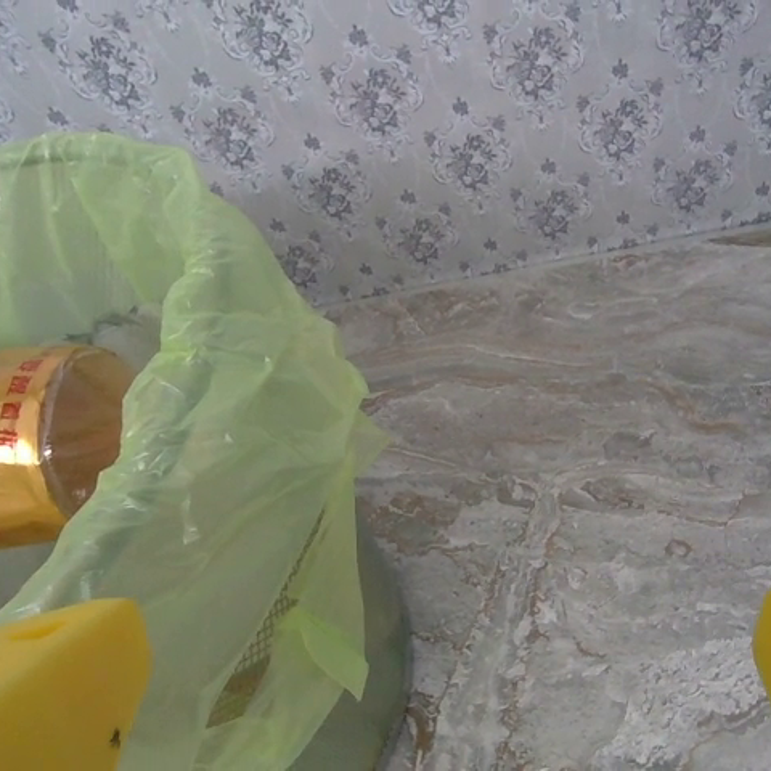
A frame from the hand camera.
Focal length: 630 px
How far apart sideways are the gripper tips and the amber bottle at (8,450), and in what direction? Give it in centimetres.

13.2 centimetres to the left

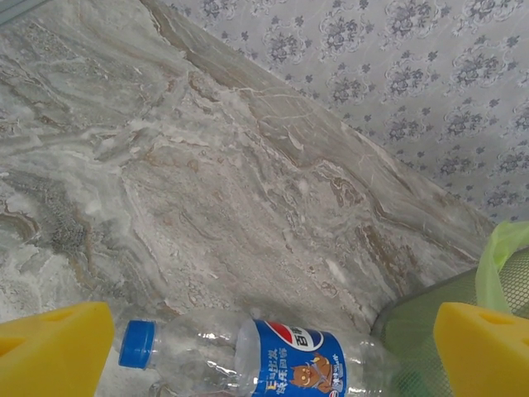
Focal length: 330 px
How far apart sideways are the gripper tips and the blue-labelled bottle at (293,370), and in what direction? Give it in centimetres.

1.6 centimetres to the right

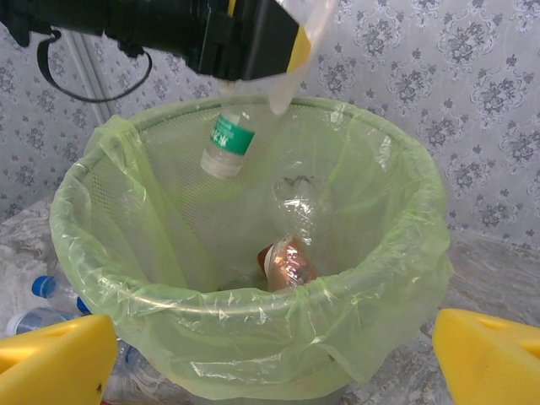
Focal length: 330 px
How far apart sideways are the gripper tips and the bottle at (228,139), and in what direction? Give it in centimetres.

4.1 centimetres to the left

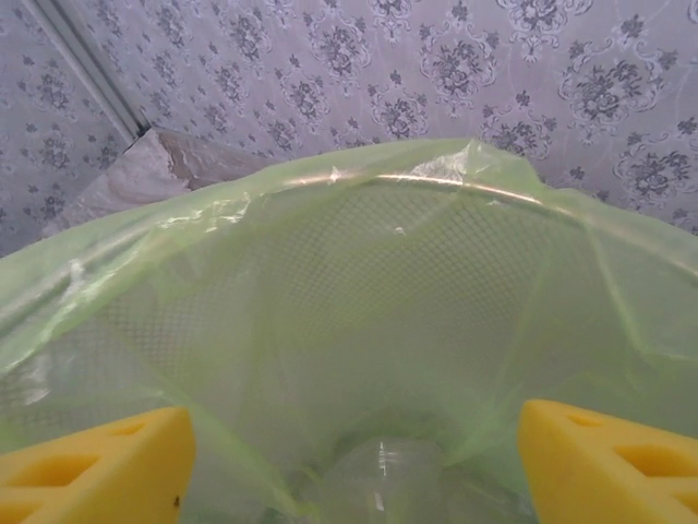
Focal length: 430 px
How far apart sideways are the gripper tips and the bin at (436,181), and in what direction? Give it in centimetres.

2.6 centimetres to the right

